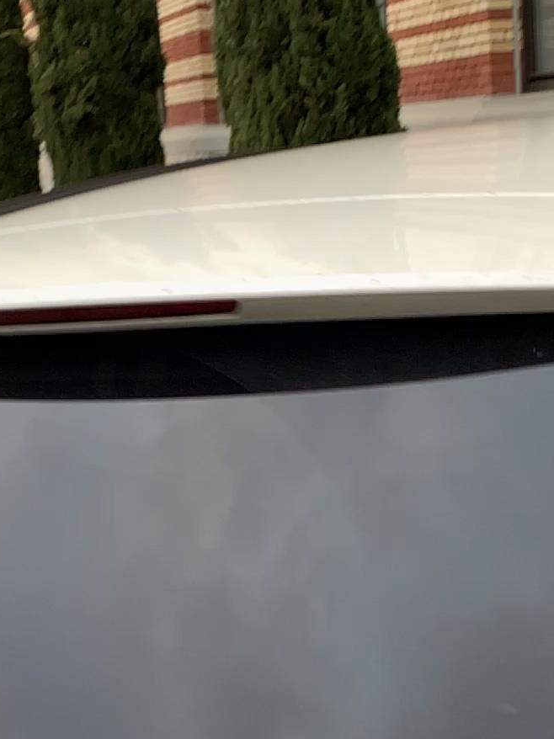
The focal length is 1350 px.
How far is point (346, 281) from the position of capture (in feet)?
3.14

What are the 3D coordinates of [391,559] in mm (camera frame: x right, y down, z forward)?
(73, 122, 882)

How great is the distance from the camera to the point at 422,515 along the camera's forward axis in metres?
0.89

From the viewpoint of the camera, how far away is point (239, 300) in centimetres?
97

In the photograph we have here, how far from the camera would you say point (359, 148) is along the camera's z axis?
156 cm

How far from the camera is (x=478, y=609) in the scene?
0.85 m

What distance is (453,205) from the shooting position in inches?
44.1

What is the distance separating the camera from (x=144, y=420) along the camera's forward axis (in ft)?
3.34

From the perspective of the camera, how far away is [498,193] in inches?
44.9

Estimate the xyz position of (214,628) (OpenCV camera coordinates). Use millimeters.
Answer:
(-41, 168, 892)

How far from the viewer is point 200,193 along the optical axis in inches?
55.1
